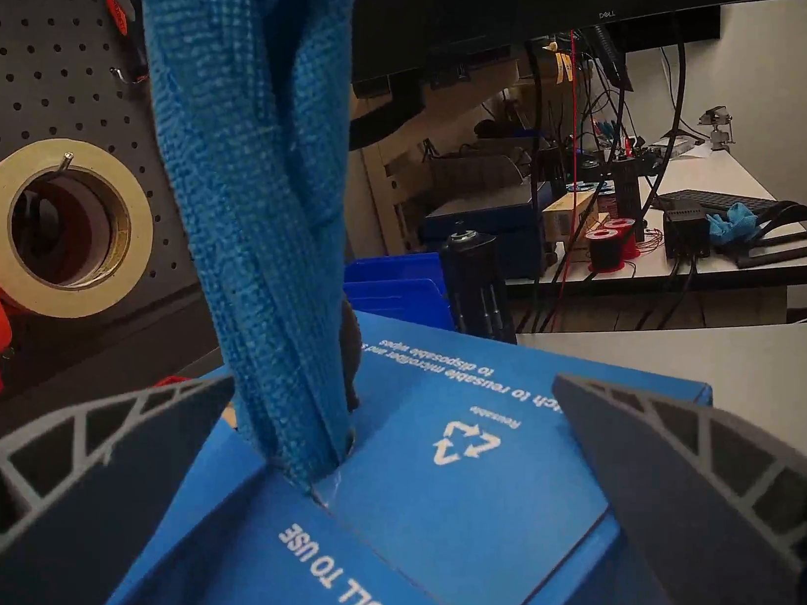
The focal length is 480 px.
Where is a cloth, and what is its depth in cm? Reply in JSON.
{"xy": [744, 223], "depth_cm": 73.3}
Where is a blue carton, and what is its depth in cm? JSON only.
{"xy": [454, 586], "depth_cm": 8.3}
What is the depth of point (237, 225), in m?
0.102
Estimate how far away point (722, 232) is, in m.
0.755
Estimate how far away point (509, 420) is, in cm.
12.7
